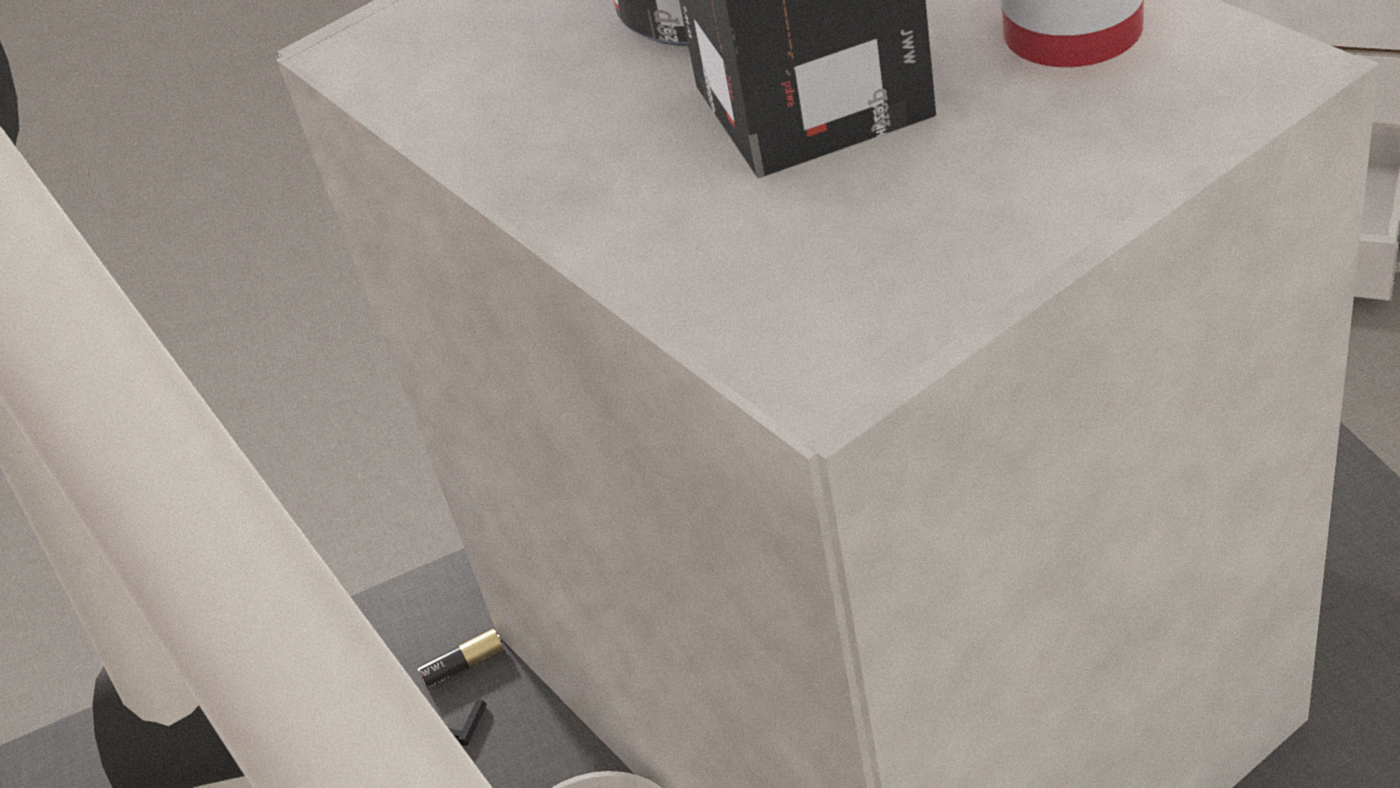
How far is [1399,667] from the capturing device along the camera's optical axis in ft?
3.189

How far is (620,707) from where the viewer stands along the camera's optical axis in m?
0.949

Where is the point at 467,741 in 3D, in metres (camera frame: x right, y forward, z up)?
(-0.133, 1.034, -0.198)

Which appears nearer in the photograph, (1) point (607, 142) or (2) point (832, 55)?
(2) point (832, 55)

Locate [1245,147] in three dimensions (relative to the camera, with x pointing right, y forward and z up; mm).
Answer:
(197, 654, 89)

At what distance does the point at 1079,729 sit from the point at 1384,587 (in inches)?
12.31

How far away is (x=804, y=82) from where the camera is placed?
66.8 cm

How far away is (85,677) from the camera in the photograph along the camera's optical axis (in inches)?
87.60

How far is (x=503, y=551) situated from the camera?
38.15 inches

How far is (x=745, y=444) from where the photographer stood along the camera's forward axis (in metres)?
0.615

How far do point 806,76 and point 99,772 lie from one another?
65.7 centimetres

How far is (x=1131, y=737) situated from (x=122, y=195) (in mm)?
2487

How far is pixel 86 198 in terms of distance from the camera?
299.2 cm

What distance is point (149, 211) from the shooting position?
2934 millimetres

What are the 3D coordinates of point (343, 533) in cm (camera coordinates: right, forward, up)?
(-45.9, 233.1, -17.9)

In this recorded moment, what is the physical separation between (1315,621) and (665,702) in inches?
12.81

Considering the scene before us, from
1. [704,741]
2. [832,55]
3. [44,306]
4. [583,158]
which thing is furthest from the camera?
[704,741]

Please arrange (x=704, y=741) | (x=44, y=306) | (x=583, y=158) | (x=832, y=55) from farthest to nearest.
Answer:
(x=704, y=741) → (x=583, y=158) → (x=832, y=55) → (x=44, y=306)

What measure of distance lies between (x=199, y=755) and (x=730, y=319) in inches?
13.90

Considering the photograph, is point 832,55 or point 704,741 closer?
point 832,55

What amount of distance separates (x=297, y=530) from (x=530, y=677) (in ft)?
1.852

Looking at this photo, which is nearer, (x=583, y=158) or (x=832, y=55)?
(x=832, y=55)

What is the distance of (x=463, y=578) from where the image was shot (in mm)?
1131
